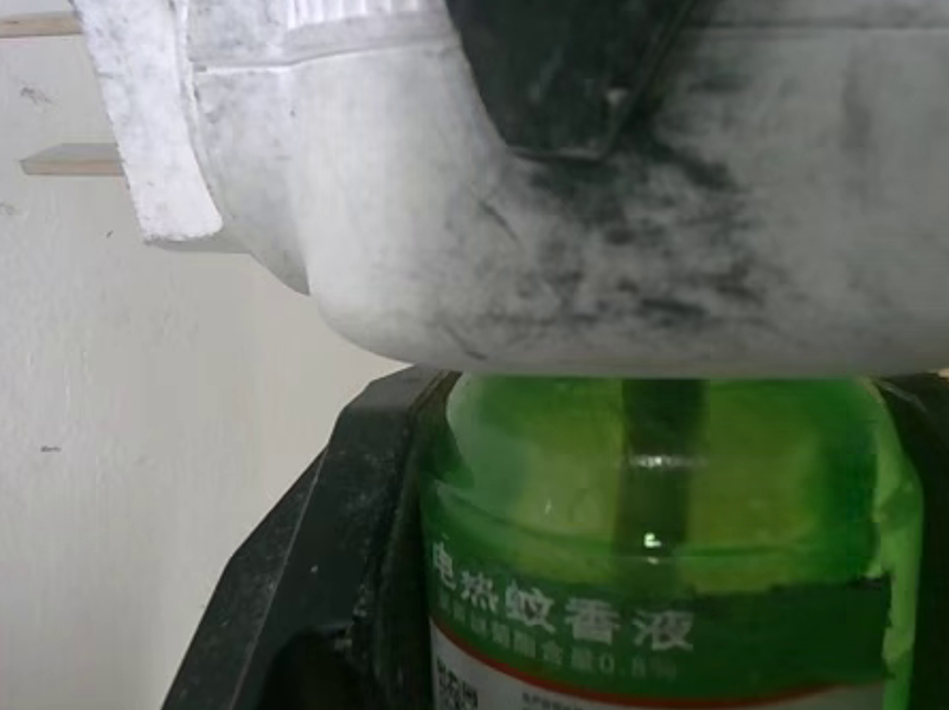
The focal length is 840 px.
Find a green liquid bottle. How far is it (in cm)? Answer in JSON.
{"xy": [660, 617], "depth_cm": 5.6}
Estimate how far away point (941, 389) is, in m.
0.078
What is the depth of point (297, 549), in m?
0.062
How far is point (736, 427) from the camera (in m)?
0.062
